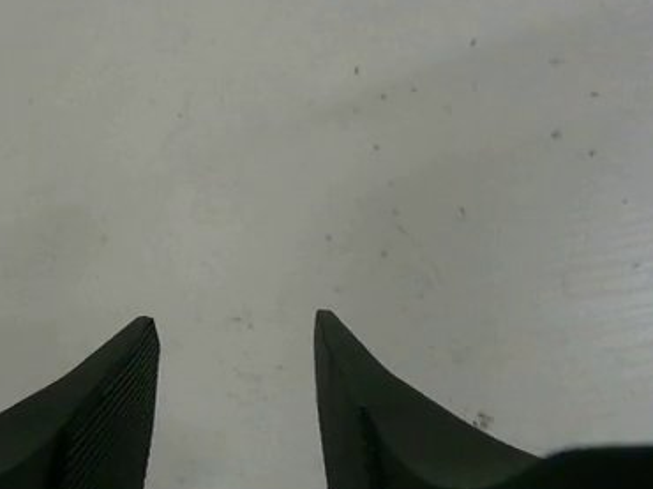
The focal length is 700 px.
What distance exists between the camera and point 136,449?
0.392 feet

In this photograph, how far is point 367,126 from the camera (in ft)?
1.002

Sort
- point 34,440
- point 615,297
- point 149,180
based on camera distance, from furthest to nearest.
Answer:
1. point 149,180
2. point 615,297
3. point 34,440

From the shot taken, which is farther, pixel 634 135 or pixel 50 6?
pixel 50 6

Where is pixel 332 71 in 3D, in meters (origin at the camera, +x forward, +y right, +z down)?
(0.322, 0.002, -0.080)

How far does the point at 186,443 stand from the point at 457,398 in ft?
0.415

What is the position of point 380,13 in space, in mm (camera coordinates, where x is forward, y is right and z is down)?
(317, 24, -105)

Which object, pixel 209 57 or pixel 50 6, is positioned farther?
pixel 50 6

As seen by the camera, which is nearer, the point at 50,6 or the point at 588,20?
the point at 588,20

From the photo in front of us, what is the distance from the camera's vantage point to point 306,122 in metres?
0.322

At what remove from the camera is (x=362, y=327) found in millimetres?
283

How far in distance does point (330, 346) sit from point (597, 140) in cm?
17.5

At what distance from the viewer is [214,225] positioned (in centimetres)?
33.2

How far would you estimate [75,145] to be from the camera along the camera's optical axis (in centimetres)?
39.7

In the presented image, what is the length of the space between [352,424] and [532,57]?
22.4 centimetres

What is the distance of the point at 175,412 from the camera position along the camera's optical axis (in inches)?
12.44

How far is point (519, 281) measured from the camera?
0.849 ft

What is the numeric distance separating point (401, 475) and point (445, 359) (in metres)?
0.201

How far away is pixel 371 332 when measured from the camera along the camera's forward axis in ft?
0.921

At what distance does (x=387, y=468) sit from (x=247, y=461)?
9.22 inches

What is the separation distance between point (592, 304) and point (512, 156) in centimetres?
6.3

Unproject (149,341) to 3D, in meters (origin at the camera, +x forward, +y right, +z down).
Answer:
(0.133, -0.035, 0.019)

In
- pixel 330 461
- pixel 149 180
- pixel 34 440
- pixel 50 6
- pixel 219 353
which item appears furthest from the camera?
pixel 50 6
